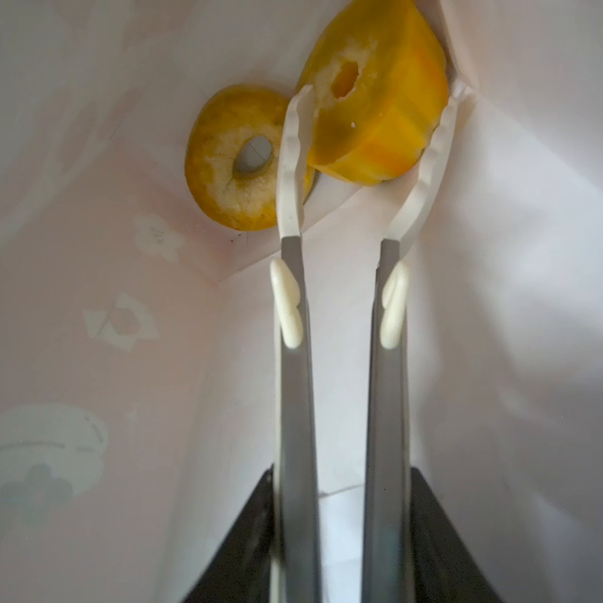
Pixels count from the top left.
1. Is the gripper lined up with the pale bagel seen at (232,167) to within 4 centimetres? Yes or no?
no
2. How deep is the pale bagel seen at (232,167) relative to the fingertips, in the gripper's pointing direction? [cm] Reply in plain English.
The along-axis distance from the fingertips to the pale bagel seen at (232,167) works out to 16.6 centimetres.
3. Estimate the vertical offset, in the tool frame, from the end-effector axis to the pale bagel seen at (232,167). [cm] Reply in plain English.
The gripper's vertical error to the pale bagel seen at (232,167), expressed in its own frame, is 5.6 centimetres up.
